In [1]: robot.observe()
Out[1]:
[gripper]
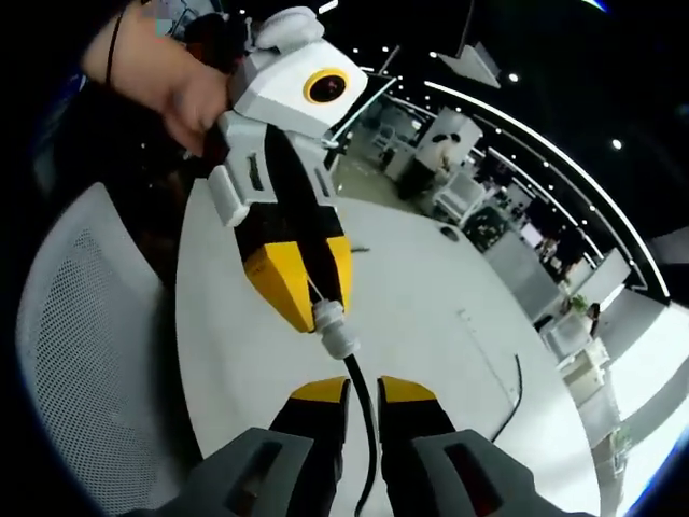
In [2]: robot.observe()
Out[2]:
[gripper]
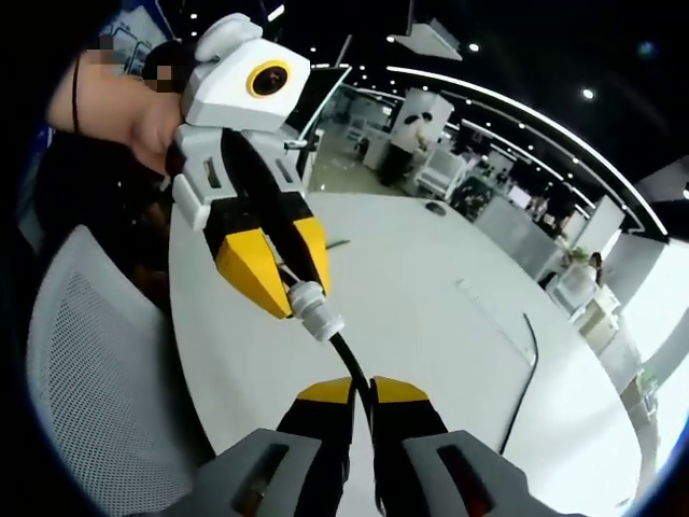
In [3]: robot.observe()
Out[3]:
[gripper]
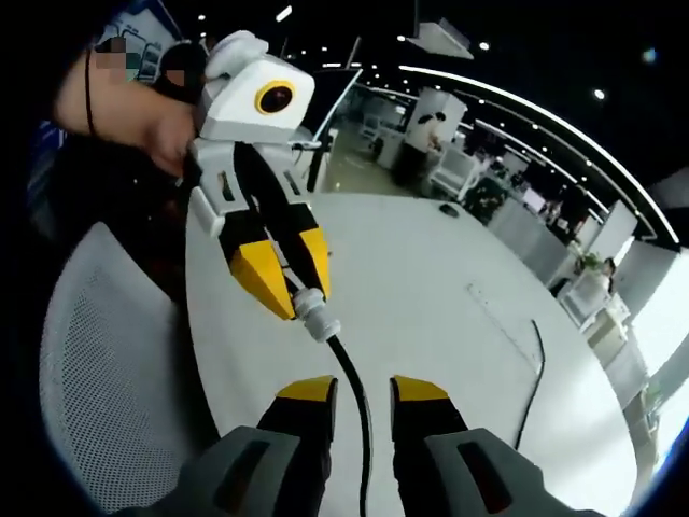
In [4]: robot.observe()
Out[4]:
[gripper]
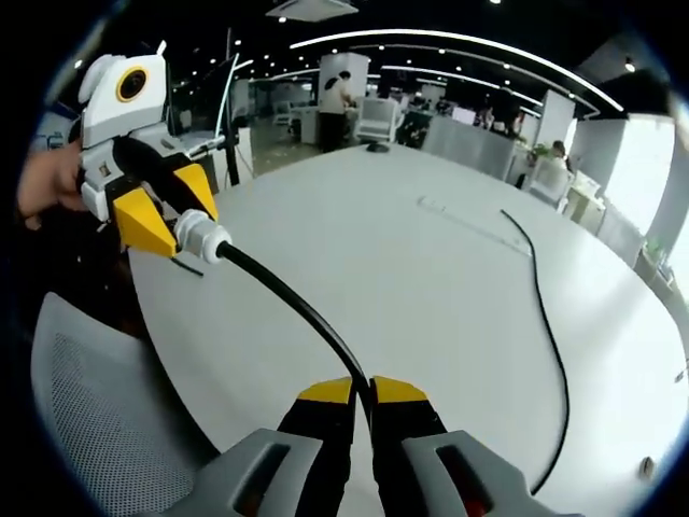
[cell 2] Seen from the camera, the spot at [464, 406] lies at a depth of 0.273 metres.
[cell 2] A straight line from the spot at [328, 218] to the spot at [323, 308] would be 0.474 metres long.
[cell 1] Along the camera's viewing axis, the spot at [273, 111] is 0.104 metres out.
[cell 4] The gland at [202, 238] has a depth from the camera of 0.088 metres.
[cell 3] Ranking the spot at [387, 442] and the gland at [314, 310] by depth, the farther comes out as the spot at [387, 442].
